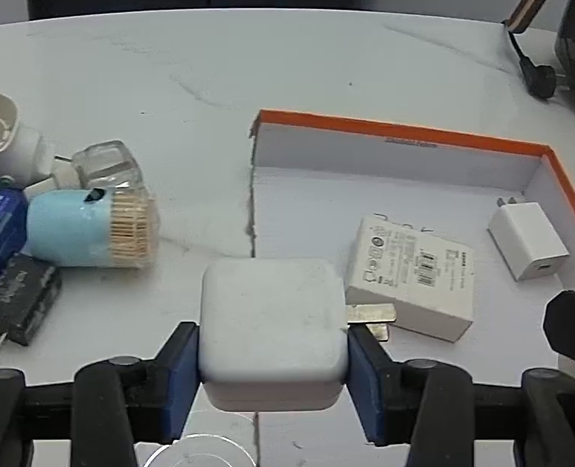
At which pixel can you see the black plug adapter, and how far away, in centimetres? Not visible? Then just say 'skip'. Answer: column 16, row 297, 26.8 cm
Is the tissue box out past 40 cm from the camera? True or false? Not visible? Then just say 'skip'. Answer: skip
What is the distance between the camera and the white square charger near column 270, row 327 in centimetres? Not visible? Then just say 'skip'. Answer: 14.1
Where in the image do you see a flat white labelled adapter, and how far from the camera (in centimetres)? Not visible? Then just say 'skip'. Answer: column 415, row 275, 31.3 cm
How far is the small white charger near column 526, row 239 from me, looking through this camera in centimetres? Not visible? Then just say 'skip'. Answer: 35.0
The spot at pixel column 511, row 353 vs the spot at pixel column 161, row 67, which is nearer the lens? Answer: spot at pixel column 511, row 353
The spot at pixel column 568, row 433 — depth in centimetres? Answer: 7.5
